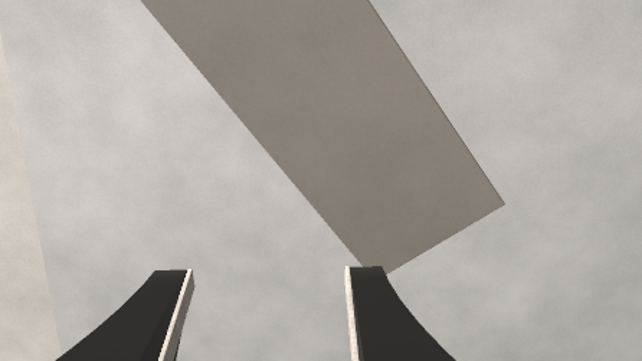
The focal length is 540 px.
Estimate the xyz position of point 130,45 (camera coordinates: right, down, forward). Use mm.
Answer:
(-91, -65, 257)

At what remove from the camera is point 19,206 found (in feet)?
0.96

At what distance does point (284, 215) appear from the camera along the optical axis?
298 millimetres

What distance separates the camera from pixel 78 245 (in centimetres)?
30.4

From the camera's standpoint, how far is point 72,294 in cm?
31.8

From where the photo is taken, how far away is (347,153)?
0.628ft

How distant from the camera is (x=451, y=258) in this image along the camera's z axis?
311 mm

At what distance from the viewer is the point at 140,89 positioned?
0.27m

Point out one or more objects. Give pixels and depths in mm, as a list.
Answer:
- block [315,79]: 180 mm

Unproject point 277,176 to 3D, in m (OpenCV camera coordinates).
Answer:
(-0.023, -0.002, 0.288)

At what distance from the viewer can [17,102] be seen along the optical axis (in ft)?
0.88
